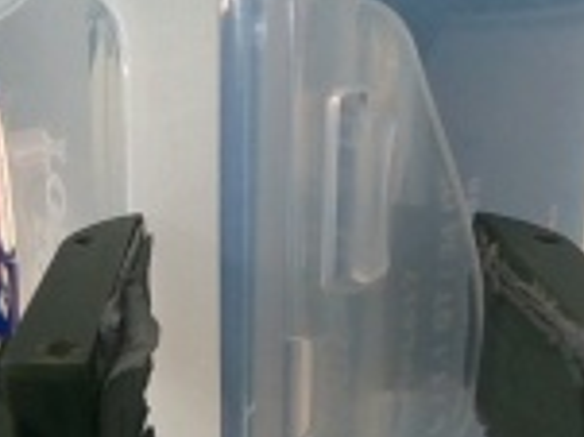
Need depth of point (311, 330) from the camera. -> approximately 9 centimeters
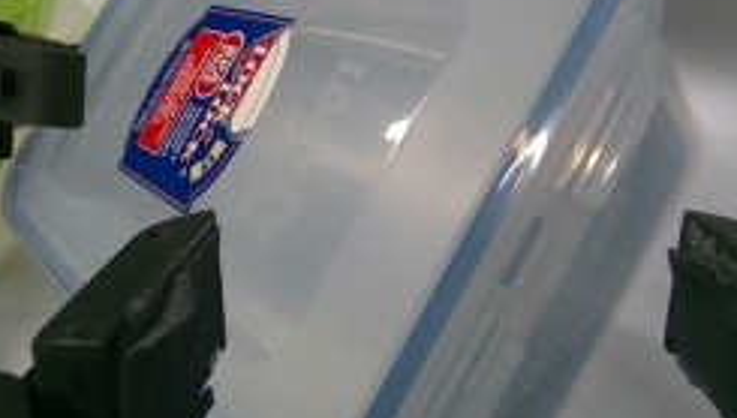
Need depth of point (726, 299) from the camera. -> approximately 8 centimeters
